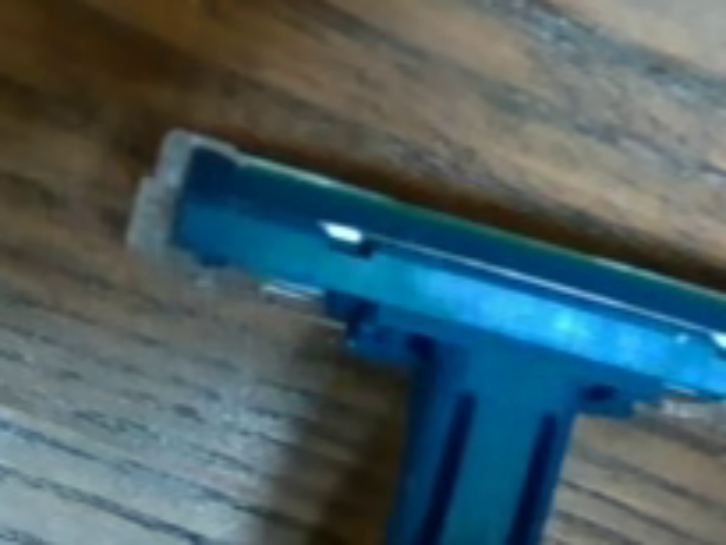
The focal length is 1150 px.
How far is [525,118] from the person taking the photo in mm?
69

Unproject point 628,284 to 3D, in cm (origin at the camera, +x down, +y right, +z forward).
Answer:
(0.1, 1.5, 6.6)

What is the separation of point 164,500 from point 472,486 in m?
0.026

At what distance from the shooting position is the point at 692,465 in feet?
0.268

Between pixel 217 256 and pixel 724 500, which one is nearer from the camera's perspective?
pixel 217 256

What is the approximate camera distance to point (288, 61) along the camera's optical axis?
67mm

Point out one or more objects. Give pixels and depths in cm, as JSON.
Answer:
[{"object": "blue razor", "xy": [504, 398], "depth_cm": 6.5}]

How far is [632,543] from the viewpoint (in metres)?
0.085

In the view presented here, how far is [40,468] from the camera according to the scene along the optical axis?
7.9 cm

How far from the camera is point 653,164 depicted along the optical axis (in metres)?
0.071

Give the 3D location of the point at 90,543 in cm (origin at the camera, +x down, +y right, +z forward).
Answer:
(2.0, -2.0, 8.2)

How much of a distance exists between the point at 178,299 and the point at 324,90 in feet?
0.054

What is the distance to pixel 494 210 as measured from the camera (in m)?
0.072

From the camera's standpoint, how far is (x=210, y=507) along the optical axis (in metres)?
0.081
